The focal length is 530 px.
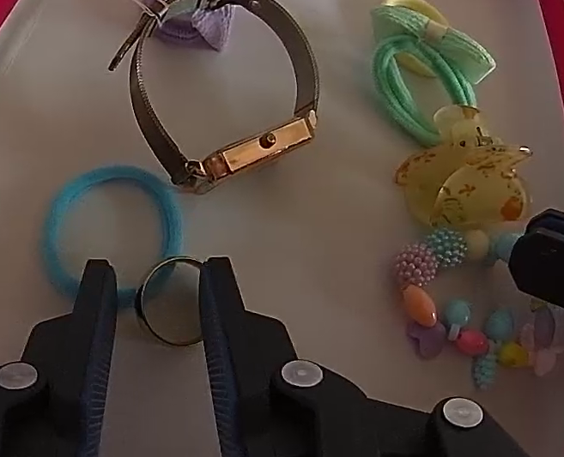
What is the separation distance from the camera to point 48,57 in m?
0.145

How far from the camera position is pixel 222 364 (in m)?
0.091

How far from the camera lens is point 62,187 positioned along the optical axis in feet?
0.439

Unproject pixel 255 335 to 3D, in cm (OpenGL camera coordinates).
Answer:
(-0.4, -2.0, -9.8)

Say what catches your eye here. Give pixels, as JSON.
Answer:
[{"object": "bead bracelet", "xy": [474, 309]}, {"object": "blue hair tie", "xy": [111, 232]}]

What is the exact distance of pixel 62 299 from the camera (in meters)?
0.124

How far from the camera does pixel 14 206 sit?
128 millimetres

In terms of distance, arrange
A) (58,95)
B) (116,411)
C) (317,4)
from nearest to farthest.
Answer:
1. (116,411)
2. (58,95)
3. (317,4)

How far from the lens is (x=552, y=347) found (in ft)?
0.525

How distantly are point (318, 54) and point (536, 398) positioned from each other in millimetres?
141

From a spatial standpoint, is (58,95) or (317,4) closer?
(58,95)

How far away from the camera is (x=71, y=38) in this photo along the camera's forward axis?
15.0 centimetres

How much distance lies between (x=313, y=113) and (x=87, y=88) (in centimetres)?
6.8

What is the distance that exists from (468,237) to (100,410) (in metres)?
0.121

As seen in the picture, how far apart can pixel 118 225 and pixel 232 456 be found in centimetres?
7.8

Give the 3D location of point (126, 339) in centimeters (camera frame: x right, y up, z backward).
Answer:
(-3.8, -2.9, -12.7)

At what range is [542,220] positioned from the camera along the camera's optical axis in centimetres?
14.7

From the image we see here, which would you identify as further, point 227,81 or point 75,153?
point 227,81
